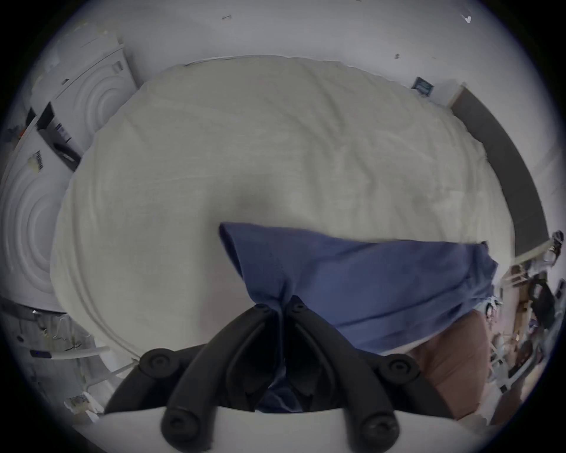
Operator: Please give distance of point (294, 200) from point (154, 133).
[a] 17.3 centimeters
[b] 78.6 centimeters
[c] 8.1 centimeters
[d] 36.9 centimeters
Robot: [d] 36.9 centimeters
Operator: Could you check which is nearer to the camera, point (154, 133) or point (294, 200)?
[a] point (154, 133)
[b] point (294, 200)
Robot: [b] point (294, 200)
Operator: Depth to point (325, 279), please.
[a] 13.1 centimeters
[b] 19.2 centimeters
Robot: [b] 19.2 centimeters
